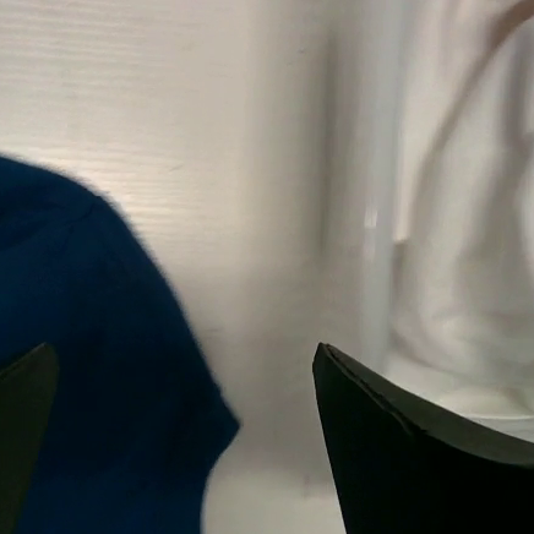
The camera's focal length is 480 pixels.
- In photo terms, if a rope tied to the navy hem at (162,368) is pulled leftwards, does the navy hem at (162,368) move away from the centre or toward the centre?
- away from the centre
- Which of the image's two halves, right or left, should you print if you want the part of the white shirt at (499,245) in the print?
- right
